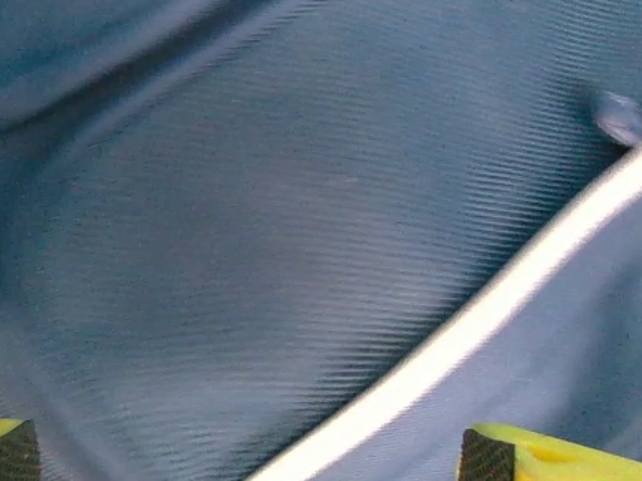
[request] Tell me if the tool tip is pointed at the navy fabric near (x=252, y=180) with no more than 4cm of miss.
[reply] yes
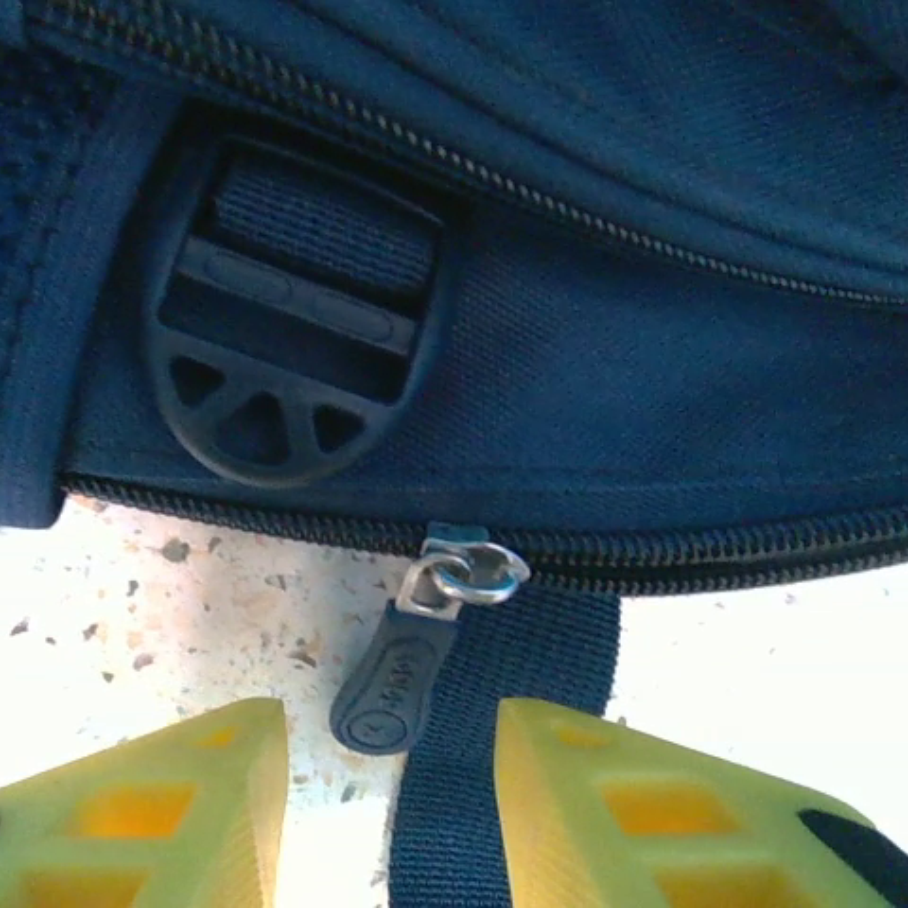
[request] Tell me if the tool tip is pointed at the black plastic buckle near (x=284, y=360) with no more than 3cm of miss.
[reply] no
